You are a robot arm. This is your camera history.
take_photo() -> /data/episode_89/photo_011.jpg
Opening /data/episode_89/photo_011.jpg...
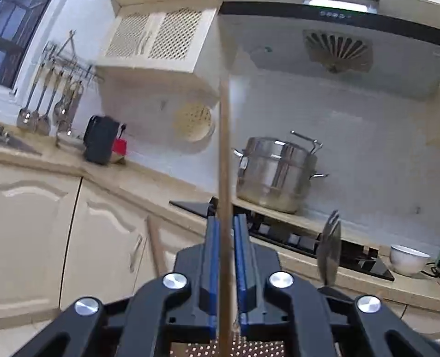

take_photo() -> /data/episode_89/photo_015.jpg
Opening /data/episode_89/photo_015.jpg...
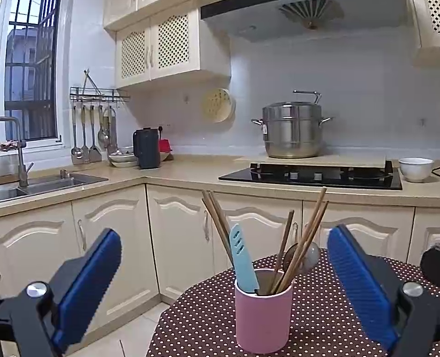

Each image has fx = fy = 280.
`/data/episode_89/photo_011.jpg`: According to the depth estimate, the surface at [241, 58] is 54.8 in from the camera.
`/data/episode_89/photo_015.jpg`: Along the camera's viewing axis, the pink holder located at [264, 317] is 13.0 in out.
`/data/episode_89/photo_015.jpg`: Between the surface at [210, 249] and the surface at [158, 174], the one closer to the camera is the surface at [210, 249].
